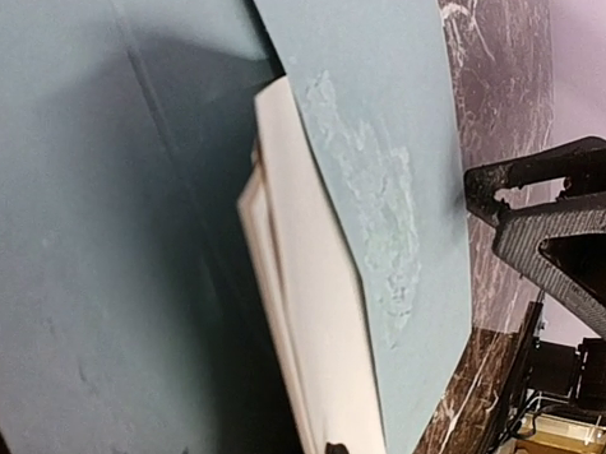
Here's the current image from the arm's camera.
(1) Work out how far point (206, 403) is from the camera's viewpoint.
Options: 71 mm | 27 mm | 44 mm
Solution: 71 mm
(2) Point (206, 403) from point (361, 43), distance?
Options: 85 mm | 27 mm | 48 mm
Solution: 85 mm
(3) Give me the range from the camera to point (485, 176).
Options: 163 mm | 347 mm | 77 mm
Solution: 163 mm
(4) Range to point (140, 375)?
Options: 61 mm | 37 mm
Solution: 61 mm
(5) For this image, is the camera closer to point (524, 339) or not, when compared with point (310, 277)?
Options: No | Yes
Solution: No
